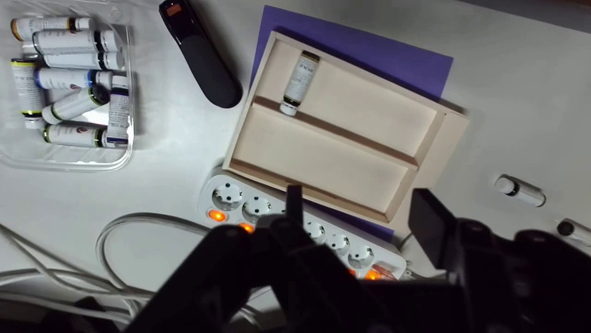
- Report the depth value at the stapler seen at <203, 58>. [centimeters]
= 36.9
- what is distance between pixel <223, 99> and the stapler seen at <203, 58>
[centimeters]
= 4.8
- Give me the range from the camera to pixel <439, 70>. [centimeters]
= 45.9
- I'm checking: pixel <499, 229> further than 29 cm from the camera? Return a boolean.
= true
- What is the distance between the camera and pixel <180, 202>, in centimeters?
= 47.1
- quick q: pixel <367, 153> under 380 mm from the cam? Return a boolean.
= false
